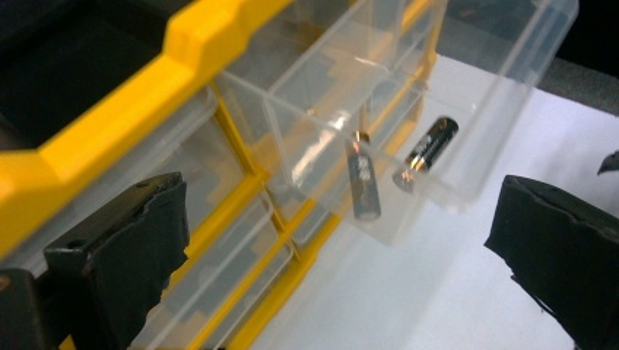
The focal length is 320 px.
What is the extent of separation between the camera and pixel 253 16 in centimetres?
12.1

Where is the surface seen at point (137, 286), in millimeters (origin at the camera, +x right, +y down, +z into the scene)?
(-37, 24, 68)

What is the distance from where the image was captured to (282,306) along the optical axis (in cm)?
34.9

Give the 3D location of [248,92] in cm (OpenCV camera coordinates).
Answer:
(-2.3, -3.1, 11.8)

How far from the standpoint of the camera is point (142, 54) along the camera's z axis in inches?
4.45

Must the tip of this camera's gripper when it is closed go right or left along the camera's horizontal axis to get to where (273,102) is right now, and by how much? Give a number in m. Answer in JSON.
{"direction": "left", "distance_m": 0.022}

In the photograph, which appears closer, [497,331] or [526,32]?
[526,32]

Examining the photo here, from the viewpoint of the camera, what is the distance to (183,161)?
0.468ft

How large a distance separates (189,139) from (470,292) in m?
0.336

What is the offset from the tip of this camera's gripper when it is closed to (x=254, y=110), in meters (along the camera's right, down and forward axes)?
(-0.031, -0.034, 0.013)

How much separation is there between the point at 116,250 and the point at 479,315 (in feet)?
1.207

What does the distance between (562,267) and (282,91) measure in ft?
0.338

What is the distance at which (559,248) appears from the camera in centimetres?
7.0

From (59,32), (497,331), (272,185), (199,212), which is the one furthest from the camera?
(497,331)

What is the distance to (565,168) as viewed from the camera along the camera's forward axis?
0.401 meters

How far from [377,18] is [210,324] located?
23.4 cm

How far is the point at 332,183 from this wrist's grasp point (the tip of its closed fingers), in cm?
2.7

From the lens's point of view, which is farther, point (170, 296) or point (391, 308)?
point (391, 308)

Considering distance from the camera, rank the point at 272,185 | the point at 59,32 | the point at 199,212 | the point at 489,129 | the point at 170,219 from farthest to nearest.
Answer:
1. the point at 272,185
2. the point at 199,212
3. the point at 59,32
4. the point at 489,129
5. the point at 170,219

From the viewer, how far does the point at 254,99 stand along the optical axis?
0.392 feet

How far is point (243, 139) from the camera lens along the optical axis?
15.8cm

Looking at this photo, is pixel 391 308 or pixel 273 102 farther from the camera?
pixel 391 308

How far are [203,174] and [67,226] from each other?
0.066 metres

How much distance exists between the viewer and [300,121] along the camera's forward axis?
11.4 cm

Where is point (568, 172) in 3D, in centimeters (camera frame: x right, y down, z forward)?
(32.8, -0.3, 39.8)

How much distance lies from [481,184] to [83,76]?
0.135 metres

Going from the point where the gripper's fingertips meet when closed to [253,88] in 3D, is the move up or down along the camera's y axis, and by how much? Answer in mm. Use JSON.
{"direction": "up", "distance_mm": 39}
